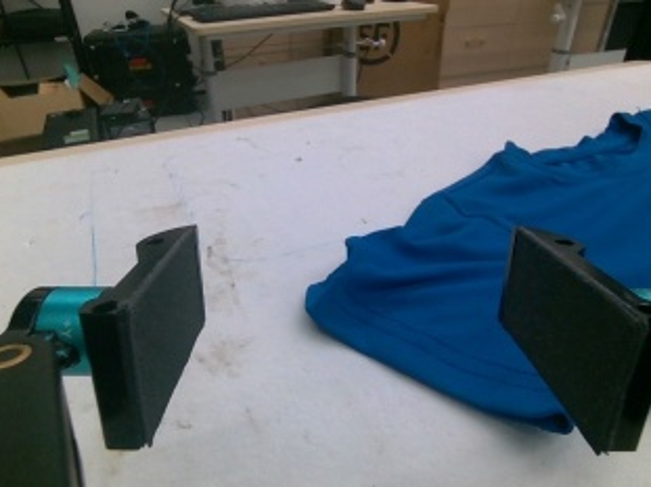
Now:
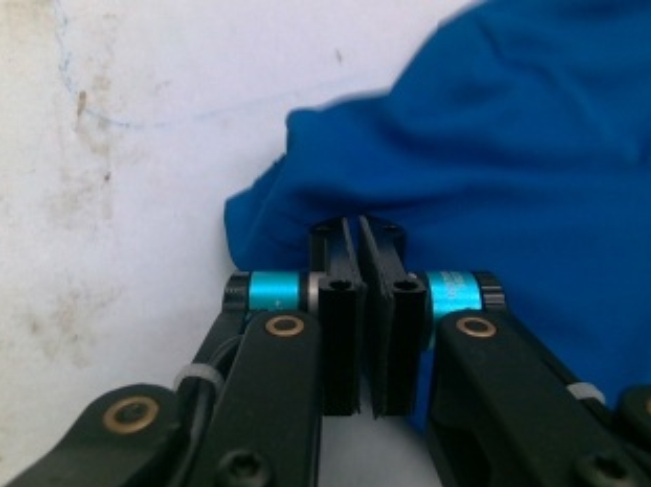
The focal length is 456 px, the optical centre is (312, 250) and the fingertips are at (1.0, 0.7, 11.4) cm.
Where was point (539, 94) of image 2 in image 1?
[490, 229]
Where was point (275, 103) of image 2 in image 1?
[329, 245]
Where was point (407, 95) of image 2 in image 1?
[411, 233]
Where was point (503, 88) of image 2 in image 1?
[467, 225]
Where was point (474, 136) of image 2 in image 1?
[456, 250]
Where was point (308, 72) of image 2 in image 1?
[347, 229]
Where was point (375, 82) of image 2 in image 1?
[393, 224]
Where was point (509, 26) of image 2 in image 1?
[465, 199]
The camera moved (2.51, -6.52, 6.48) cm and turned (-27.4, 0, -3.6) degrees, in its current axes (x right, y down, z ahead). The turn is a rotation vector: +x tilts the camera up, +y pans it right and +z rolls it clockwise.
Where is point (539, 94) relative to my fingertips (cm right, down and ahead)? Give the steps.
Match in image 1: (490, 229)
Lens distortion: small
With the camera's turn undone = (490, 229) rotated by (27.4, 0, 3.6) degrees = (525, 1)
Disparity in y = 1 − 94 = -93 px
Pixels from centre = 1 − 250 = -249 px
Depth = (focal length × move down − pixels from centre × move ahead) ÷ disparity = (456 × (-6.52) − (-249) × 6.48) ÷ (-93) = (-2973.12 − (-1613.52)) ÷ (-93) = -1359.6 ÷ (-93) = 14.6 cm
Right of the camera = (x − centre x) × depth ÷ focal length = (539 − 312) × 14.6 ÷ 456 = 7.3 cm
Down from the camera = (y − centre y) × depth ÷ focal length = (94 − 250) × 14.6 ÷ 456 = -5.0 cm
Offset = (right, down, depth) − fingertips = (7.3, -5.0, 14.6) − (1.0, 0.7, 11.4) = (6.3, -5.7, 3.2) cm
Is that point where the fingertips would close? no
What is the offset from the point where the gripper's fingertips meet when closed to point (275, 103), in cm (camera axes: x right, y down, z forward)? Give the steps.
Match in image 1: (329, 245)
Lens distortion: small
With the camera's turn undone = (329, 245) rotated by (27.4, 0, 3.6) degrees = (339, 9)
Disparity in y = 9 − 103 = -94 px
Pixels from centre = 9 − 250 = -241 px
Depth = (focal length × move down − pixels from centre × move ahead) ÷ disparity = (456 × (-6.52) − (-241) × 6.48) ÷ (-94) = (-2973.12 − (-1561.68)) ÷ (-94) = -1411.44 ÷ (-94) = 15.0 cm
Right of the camera = (x − centre x) × depth ÷ focal length = (275 − 312) × 15.0 ÷ 456 = -1.2 cm
Down from the camera = (y − centre y) × depth ÷ focal length = (103 − 250) × 15.0 ÷ 456 = -4.8 cm
Offset = (right, down, depth) − fingertips = (-1.2, -4.8, 15.0) − (1.0, 0.7, 11.4) = (-2.2, -5.5, 3.6) cm
Is that point where the fingertips would close? no
